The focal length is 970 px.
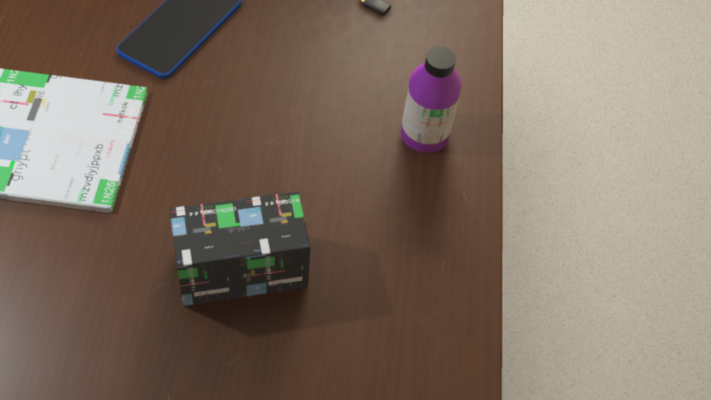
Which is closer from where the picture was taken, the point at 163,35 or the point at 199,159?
the point at 199,159

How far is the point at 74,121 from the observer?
102.5 cm

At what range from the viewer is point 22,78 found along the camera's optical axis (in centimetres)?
105.2

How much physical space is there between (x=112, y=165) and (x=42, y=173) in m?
0.070

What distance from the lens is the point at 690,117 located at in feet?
6.559

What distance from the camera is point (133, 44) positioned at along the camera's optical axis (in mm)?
1095

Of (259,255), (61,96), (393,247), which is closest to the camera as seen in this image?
(259,255)

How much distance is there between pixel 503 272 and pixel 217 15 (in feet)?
2.733

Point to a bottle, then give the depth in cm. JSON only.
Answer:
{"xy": [432, 101], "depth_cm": 97.9}

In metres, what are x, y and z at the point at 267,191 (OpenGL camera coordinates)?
(-0.091, 0.009, -1.004)

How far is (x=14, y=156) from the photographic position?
3.259ft

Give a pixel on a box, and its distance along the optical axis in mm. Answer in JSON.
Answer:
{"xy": [240, 248], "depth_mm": 875}

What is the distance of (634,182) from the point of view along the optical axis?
74.46 inches

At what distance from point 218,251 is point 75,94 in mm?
296

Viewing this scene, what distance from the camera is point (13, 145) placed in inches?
39.42

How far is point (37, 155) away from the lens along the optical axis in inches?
39.22

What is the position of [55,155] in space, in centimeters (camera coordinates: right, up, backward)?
(-30.9, 4.5, -99.8)

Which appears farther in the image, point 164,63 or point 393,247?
point 164,63

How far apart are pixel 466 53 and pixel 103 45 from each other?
41.9 cm
